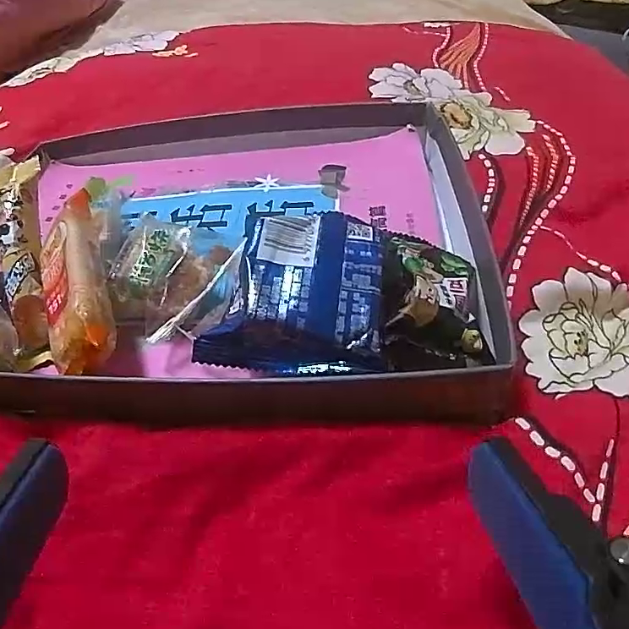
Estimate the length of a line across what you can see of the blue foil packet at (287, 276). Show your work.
True size ≈ 5.9 cm
Edges: (287, 217), (289, 373)
Apparent size = √((289 − 287)² + (373 − 217)²) = 156 px
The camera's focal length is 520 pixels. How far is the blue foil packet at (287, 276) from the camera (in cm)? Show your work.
Distance from the camera = focal length × true size ÷ apparent size = 520 × 5.9 ÷ 156 = 19.7 cm
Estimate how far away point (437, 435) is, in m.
0.181
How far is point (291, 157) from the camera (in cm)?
34.3
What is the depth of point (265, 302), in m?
0.183
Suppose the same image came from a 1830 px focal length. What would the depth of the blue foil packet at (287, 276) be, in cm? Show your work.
Distance from the camera = focal length × true size ÷ apparent size = 1830 × 5.9 ÷ 156 = 69.2 cm
